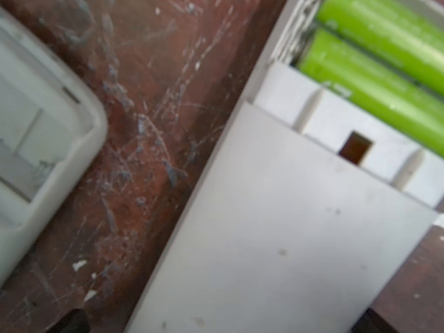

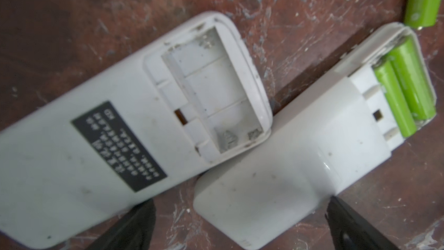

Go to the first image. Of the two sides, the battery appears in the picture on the right.
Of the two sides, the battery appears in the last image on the right.
